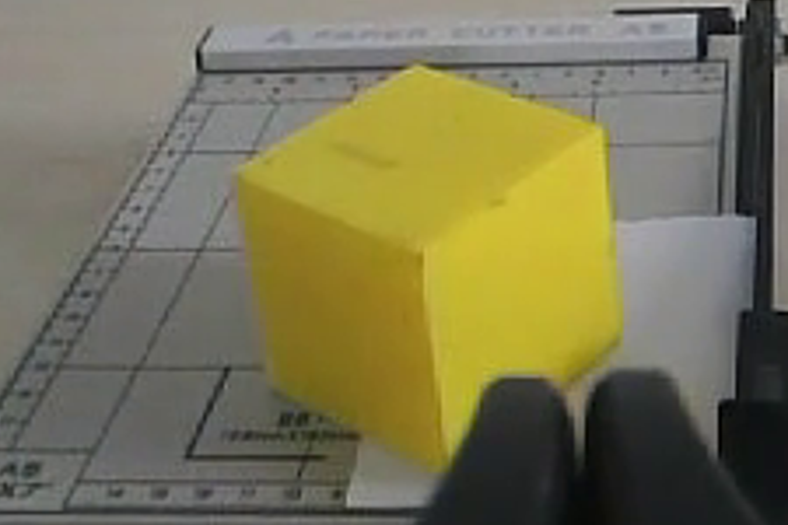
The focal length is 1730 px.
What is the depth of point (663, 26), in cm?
54.6
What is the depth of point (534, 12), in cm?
66.8
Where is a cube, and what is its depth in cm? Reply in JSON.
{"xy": [429, 229], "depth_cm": 35.9}
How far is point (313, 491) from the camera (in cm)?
37.9
